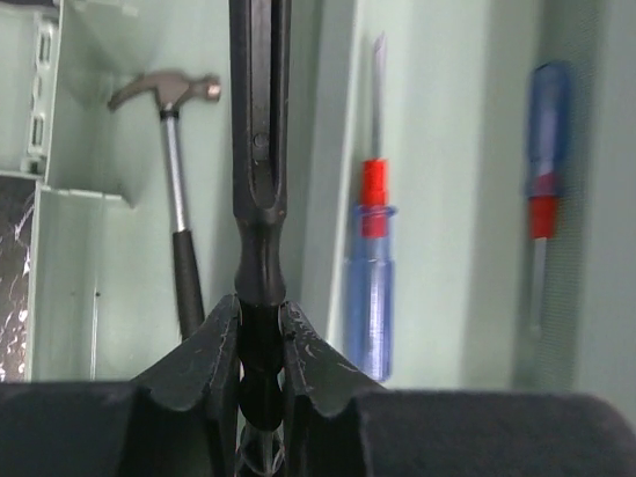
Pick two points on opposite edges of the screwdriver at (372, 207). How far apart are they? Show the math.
True size ≈ 1.9 cm
Opposite edges: (355, 207), (392, 208)
Size in pixels = √((392 - 355)² + (208 - 207)²) = 37 px
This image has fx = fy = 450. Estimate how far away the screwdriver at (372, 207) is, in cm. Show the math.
Distance from the camera = focal length × true size / size in pixels = 450 × 1.9 / 37 = 23.1 cm
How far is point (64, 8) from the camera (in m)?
0.226
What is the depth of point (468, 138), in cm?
26.9
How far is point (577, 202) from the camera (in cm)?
25.8
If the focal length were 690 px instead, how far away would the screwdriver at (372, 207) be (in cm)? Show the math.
Distance from the camera = focal length × true size / size in pixels = 690 × 1.9 / 37 = 35.4 cm
